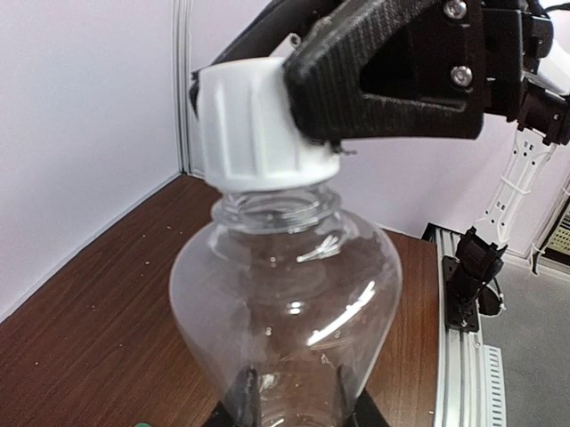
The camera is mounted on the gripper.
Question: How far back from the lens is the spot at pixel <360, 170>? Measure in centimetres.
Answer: 69.6cm

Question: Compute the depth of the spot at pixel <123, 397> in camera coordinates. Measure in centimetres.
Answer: 31.3cm

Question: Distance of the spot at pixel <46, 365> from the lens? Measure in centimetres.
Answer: 31.4cm

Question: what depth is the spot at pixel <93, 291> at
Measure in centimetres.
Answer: 44.7cm

